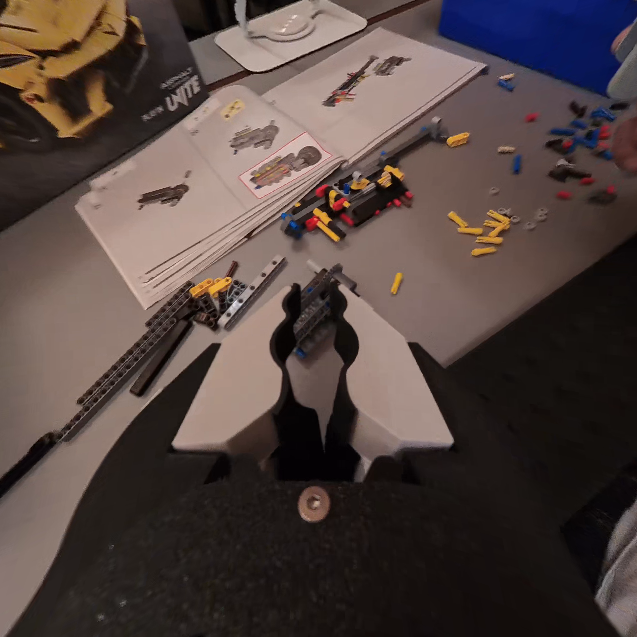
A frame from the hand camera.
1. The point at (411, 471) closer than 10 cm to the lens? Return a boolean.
true
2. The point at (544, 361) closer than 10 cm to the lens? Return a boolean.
false
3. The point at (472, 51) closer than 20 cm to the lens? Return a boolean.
false
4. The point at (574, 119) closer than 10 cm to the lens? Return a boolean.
false
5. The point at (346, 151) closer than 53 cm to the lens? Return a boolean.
true
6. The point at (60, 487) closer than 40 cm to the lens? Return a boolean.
true
